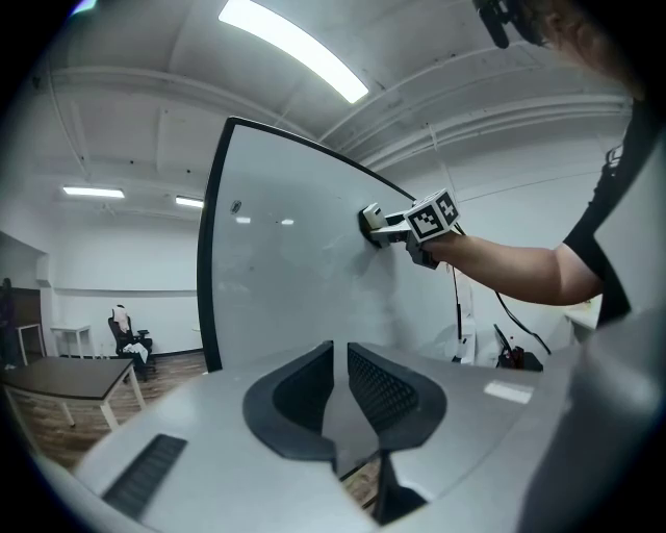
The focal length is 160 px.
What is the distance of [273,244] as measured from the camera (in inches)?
9.86

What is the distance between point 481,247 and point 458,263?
0.183ft

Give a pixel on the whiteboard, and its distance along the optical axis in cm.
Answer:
[280,280], 24.9 cm

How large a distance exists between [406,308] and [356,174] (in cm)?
43.5

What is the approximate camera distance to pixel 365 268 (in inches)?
14.75

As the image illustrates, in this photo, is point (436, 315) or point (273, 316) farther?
point (436, 315)

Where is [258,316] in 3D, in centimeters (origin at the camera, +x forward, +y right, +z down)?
(21.8, -11.6, 7.9)

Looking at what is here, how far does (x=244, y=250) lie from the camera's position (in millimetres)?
221

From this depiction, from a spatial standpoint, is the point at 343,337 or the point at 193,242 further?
the point at 193,242

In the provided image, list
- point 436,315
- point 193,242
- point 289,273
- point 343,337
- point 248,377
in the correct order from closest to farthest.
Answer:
point 248,377
point 289,273
point 343,337
point 436,315
point 193,242

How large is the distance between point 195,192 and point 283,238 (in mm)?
3637

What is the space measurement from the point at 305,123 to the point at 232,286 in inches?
98.55

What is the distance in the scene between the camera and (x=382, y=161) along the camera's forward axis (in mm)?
1796

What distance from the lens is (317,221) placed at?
313mm

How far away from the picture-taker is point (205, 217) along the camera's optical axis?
0.622ft

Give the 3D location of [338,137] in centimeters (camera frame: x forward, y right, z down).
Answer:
(204.1, 5.3, -196.4)

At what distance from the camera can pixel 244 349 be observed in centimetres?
19.6

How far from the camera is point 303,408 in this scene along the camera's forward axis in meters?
0.070
